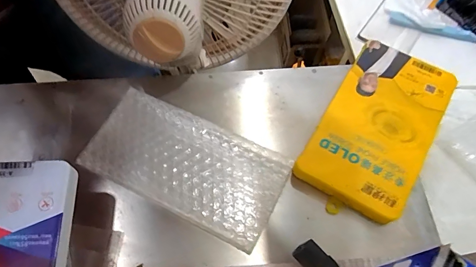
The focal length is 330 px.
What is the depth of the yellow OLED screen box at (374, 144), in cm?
34.9
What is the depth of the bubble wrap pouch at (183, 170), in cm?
33.7
